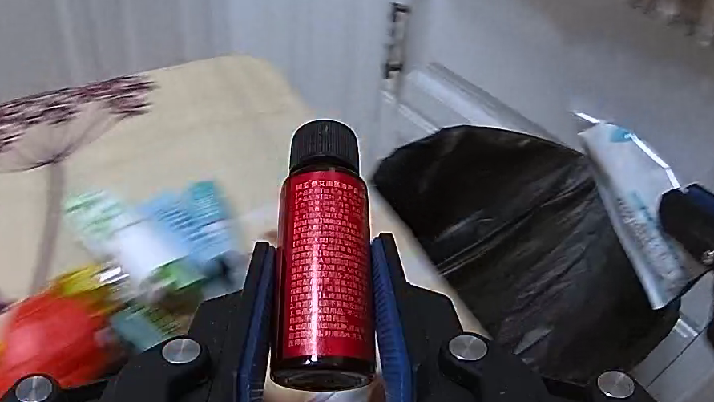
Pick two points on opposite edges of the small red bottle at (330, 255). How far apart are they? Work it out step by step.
Real size ≈ 2.2 cm
Endpoints: (276, 255), (369, 255)
Size in pixels = 369 - 276 = 93 px
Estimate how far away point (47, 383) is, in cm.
6.2
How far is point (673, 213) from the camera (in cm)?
15.0
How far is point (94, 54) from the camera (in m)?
1.066
